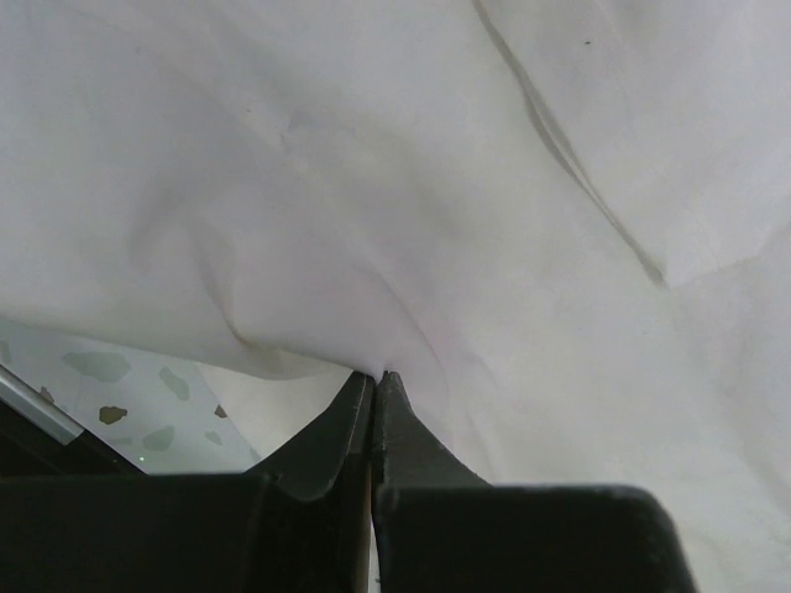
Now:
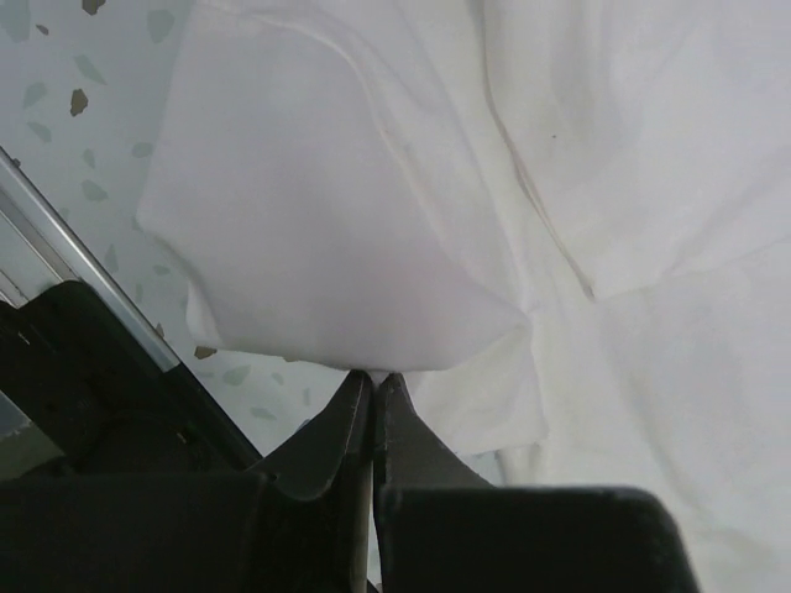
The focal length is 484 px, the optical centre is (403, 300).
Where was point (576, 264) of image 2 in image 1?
[636, 239]
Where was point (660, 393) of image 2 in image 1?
[765, 401]
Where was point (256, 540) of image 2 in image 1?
on the gripper
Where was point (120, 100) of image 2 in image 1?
out of view
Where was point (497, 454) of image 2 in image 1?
hidden
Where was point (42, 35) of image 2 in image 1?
out of view
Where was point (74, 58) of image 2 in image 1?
out of view
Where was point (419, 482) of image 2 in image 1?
on the gripper
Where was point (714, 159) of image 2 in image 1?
out of view
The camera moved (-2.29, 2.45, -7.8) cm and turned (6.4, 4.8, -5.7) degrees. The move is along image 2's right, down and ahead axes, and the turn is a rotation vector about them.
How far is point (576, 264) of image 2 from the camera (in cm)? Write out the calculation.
In image 1: (636, 239)
Lens distortion: small
Without the rotation = (636, 239) rotated by (-6.4, -4.8, 5.7) degrees = (589, 315)
Parallax in y = 315 - 264 = 51 px
Pixels from centre = 315 - 300 = 15 px
Depth = (focal length * move down - pixels from centre * move ahead) / parallax = (484 * 2.45 - 15 * (-7.8)) / 51 = (1185.8 - (-117)) / 51 = 1302.8 / 51 = 25.5 cm
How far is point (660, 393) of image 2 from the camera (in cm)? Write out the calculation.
In image 1: (765, 401)
Lens distortion: small
Without the rotation = (765, 401) rotated by (-6.4, -4.8, 5.7) degrees = (702, 485)
Parallax in y = 485 - 393 = 92 px
Pixels from centre = 485 - 300 = 185 px
Depth = (focal length * move down - pixels from centre * move ahead) / parallax = (484 * 2.45 - 185 * (-7.8)) / 92 = (1185.8 - (-1443)) / 92 = 2628.8 / 92 = 28.6 cm
